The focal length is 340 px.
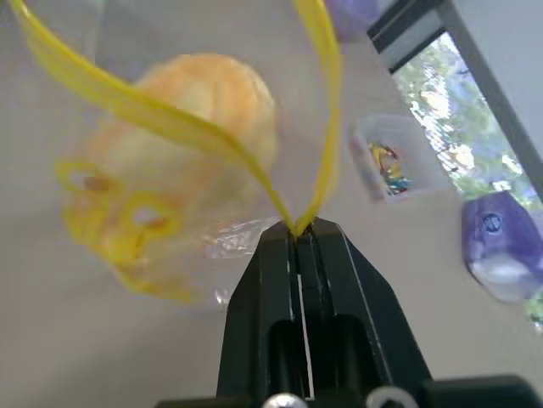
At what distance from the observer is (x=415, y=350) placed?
5.9 cm

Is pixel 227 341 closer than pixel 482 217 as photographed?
Yes

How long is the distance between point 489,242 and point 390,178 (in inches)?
5.92

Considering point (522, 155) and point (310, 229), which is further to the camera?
point (522, 155)

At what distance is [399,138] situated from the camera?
41.9 cm

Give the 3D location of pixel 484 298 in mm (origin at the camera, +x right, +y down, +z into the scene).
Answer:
(278, 122, 430)

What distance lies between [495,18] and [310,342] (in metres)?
0.69

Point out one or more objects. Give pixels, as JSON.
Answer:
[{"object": "crinkly clear plastic bag", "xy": [170, 247]}]

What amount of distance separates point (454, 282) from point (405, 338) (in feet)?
1.32

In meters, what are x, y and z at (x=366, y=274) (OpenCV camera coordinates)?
(0.021, 0.015, 0.070)

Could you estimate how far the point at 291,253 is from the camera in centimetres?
7.8

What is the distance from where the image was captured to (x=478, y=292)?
426mm

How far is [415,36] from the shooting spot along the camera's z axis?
660 mm

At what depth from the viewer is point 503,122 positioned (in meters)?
0.57

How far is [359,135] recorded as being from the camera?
38.1cm

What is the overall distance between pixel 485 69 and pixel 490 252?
0.35 metres

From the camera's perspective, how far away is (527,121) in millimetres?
549

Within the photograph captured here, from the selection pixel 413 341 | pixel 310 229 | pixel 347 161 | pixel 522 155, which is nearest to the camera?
pixel 413 341
